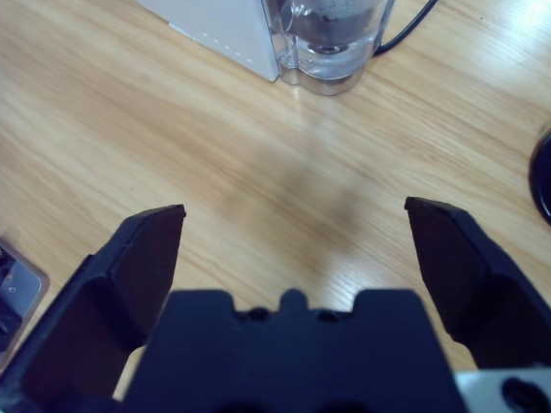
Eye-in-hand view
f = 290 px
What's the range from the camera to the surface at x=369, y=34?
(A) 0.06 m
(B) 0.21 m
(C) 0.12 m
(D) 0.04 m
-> B
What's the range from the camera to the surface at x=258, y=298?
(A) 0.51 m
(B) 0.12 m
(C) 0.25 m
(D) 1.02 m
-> C
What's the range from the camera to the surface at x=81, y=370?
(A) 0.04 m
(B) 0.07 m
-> B
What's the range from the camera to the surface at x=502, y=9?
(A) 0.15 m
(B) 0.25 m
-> B
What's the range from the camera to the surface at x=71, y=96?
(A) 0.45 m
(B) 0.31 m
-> B
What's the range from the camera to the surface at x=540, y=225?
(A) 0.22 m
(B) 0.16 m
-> A
